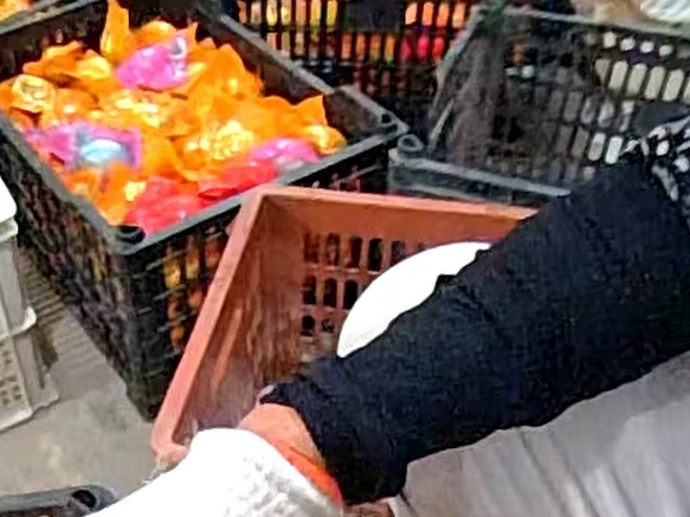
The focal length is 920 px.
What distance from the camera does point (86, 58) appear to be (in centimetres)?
107.1

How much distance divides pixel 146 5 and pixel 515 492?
853 millimetres

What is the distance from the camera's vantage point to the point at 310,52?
3.996 feet

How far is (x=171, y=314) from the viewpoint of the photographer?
85.8 centimetres

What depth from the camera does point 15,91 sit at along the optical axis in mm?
1016

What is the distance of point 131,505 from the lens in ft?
1.083

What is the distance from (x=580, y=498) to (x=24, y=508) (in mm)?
354

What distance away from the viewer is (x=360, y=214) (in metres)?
0.813

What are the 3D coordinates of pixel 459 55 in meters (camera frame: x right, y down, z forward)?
(0.117, -0.224, 1.105)

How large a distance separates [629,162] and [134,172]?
0.620 meters

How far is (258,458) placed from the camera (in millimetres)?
321

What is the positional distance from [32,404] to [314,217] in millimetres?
359

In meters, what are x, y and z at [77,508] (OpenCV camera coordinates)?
(-0.172, 0.161, 0.561)

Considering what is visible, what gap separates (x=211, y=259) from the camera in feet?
2.809

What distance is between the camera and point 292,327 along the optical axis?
2.962 feet

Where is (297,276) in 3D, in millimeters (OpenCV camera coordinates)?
(-48, 17, 865)
